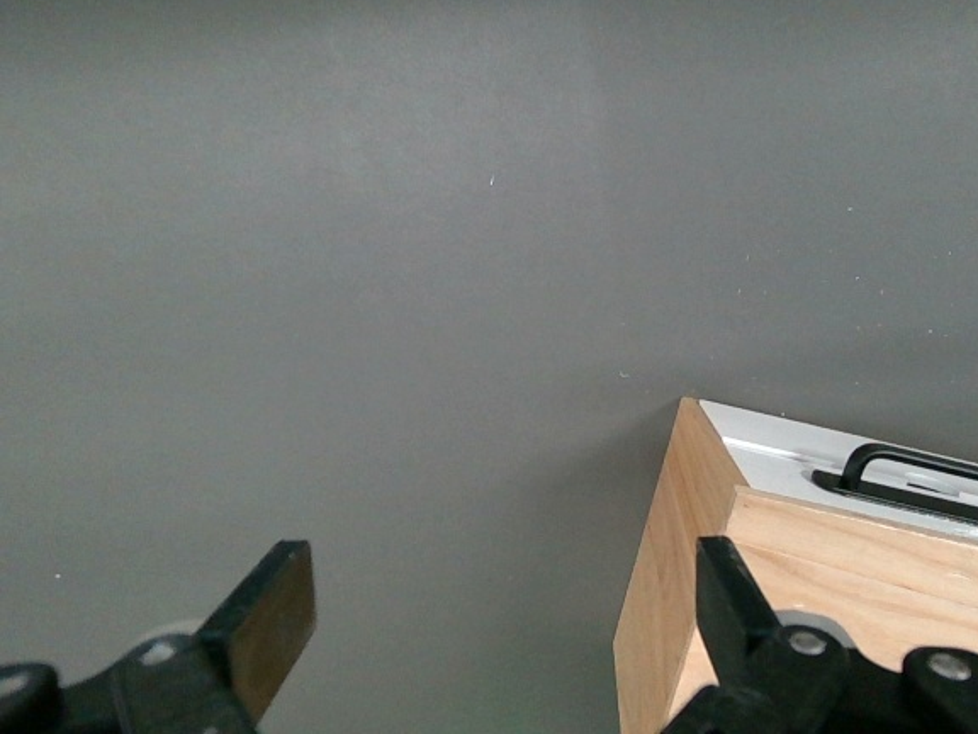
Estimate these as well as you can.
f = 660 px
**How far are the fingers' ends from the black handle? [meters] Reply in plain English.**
0.350 m, roughly.

